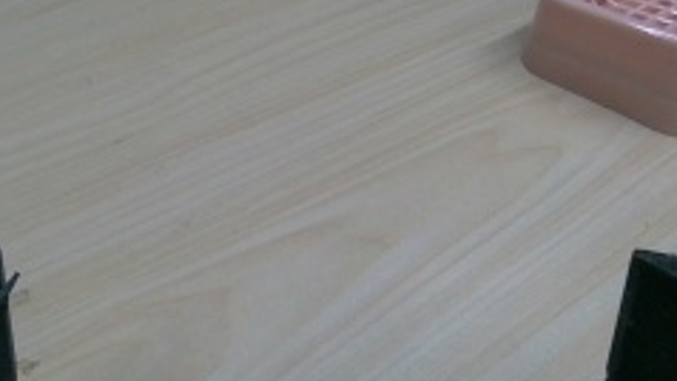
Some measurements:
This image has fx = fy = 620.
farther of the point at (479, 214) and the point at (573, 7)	the point at (573, 7)
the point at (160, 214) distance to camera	21cm
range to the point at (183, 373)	16cm
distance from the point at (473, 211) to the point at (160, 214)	11cm
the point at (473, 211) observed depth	21cm
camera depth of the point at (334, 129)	25cm
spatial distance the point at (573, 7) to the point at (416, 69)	6cm
